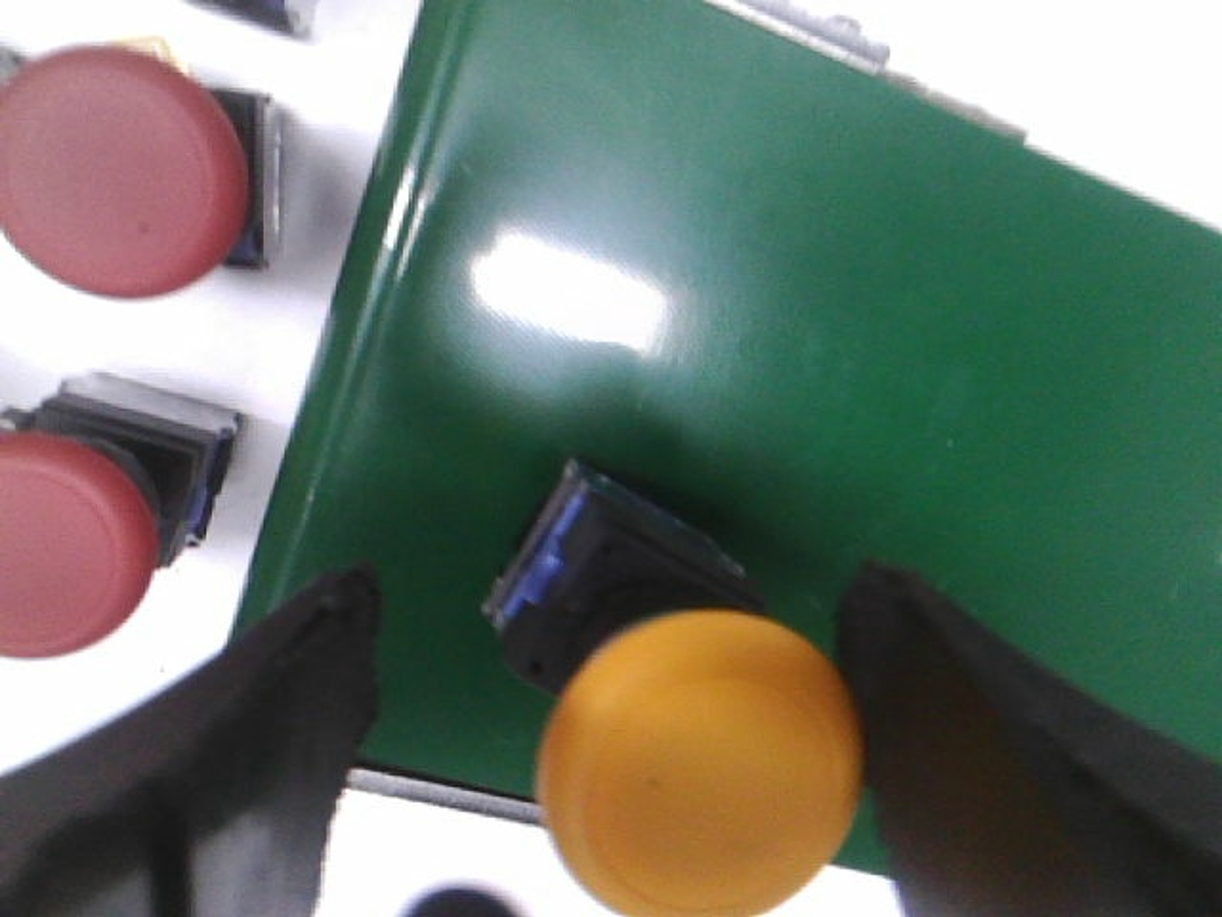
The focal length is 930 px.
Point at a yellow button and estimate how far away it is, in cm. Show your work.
Position in the image: (697, 788)
Edges: (539, 763), (860, 763)
Size in the image = 860 - 539 = 321 px
Real size ≈ 3.7 cm
Depth = focal length * real size / size in the image = 930 * 3.7 / 321 = 10.7 cm
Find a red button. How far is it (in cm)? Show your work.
Position in the image: (121, 153)
Edges: (124, 48), (124, 295)
Size in the image = 295 - 48 = 247 px
Real size ≈ 3.7 cm
Depth = focal length * real size / size in the image = 930 * 3.7 / 247 = 13.9 cm
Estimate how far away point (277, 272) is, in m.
0.22
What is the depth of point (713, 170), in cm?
16.6
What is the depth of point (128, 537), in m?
0.16
